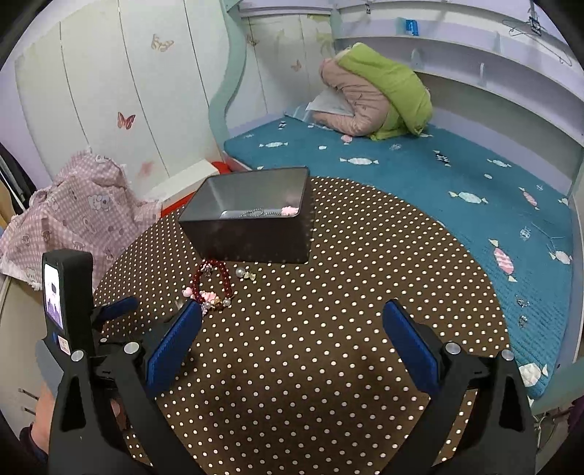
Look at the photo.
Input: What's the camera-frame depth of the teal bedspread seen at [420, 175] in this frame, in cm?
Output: 79.6 cm
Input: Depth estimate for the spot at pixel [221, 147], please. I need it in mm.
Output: 1371 mm
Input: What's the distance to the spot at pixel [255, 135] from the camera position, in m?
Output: 1.331 m
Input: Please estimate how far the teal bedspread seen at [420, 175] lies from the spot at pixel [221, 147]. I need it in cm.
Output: 120.3 cm
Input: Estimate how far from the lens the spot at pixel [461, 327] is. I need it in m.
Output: 0.156 m
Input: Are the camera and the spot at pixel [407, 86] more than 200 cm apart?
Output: No
